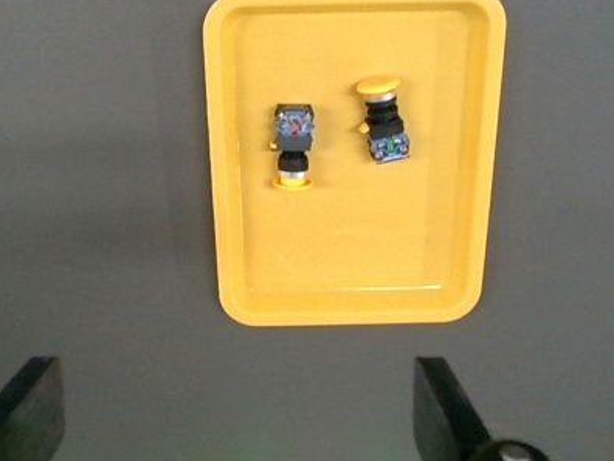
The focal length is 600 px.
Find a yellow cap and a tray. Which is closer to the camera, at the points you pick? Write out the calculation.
Yellow cap: at (374, 86), depth ≈ 53.6 cm
Tray: at (380, 242), depth ≈ 61.9 cm
Comparison: 53.6 < 61.9
Answer: yellow cap
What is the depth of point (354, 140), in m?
0.584
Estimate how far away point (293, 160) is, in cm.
56.2
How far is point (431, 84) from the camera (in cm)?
56.6
